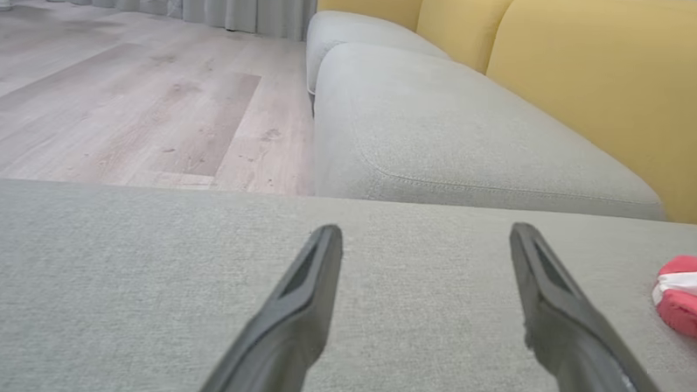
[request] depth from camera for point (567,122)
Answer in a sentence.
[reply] From the viewpoint of this photo, point (567,122) is 102.8 centimeters away.
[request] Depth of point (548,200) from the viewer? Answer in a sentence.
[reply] The distance from the camera to point (548,200) is 59.0 centimeters.
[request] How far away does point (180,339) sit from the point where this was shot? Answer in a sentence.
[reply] The distance between the lens and point (180,339) is 22.5 centimeters.
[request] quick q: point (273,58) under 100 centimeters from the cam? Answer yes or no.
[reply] no
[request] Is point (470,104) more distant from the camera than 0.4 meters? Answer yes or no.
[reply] yes
